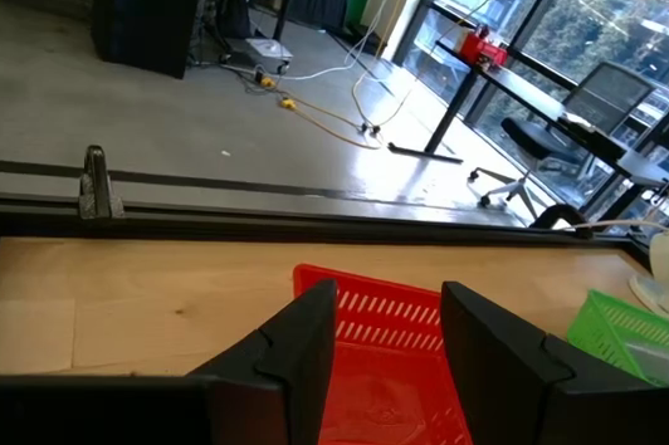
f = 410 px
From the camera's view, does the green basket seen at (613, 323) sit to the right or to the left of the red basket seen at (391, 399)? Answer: right
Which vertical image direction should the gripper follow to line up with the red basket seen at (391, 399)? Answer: down
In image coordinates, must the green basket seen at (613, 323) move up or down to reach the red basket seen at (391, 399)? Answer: down
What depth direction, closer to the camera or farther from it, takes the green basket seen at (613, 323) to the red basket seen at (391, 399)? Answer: closer
